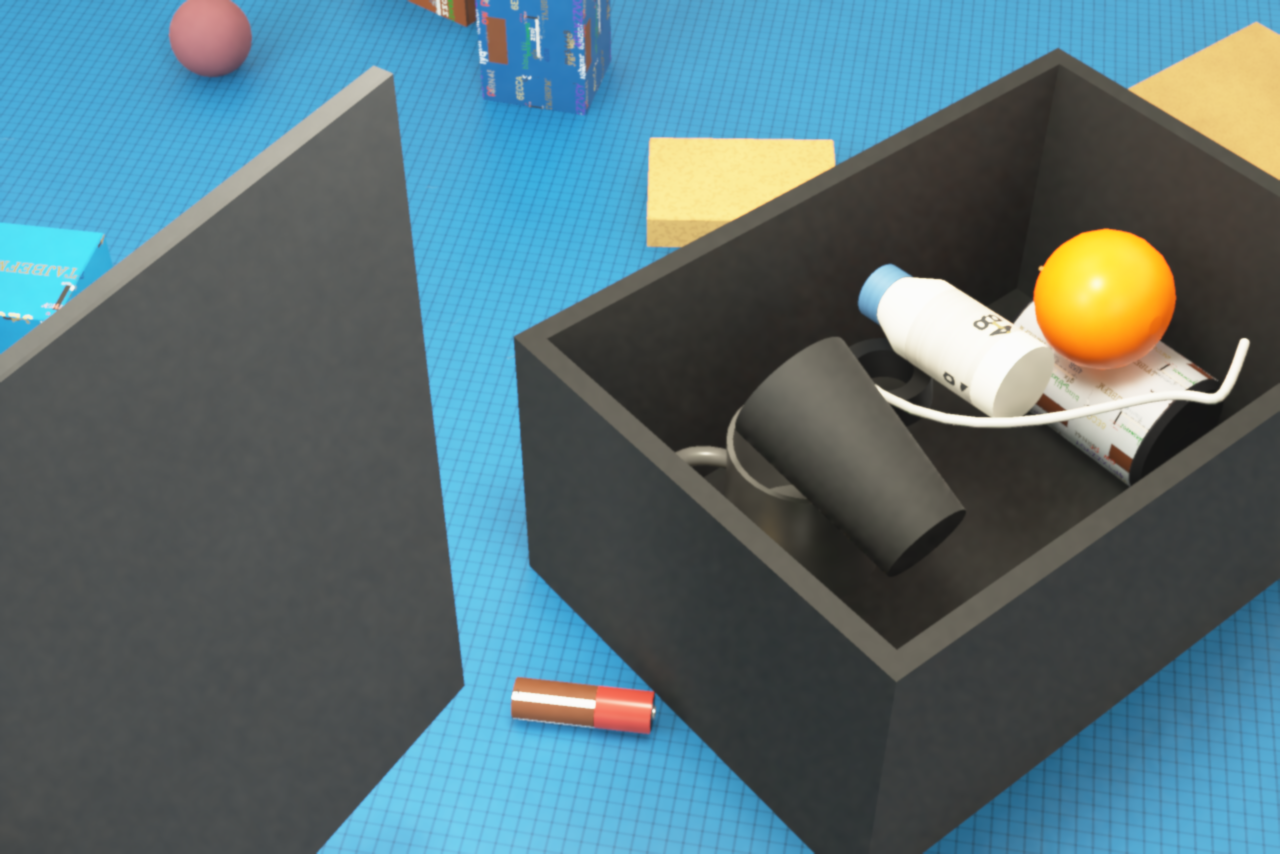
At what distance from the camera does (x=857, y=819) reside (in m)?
0.83

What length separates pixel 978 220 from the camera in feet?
3.55

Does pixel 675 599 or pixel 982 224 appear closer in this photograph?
pixel 675 599

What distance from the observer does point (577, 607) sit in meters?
0.98

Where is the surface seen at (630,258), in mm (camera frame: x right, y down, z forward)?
(-6, -107, 1185)

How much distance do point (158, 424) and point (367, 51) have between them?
0.84 metres

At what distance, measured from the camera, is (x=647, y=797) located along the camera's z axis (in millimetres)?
906

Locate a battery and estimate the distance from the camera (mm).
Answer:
(583, 705), 921 mm

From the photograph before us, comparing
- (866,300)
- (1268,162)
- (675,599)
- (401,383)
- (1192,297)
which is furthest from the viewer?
(1268,162)

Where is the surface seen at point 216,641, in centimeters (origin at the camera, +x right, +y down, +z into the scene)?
(-14.3, 7.3, 63.1)

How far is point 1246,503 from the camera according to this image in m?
0.90

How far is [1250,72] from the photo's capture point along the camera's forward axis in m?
1.28

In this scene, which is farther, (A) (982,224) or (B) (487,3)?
(B) (487,3)

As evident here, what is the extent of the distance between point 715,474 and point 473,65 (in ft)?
1.42

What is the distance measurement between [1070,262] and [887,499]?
18.7 cm

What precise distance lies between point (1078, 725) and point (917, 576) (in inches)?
4.80

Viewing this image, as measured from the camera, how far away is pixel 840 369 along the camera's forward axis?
89.5 centimetres

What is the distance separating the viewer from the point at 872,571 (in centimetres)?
99.9

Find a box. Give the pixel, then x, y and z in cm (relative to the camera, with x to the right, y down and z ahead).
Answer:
(721, 181), at (5.3, -15.8, 120.1)
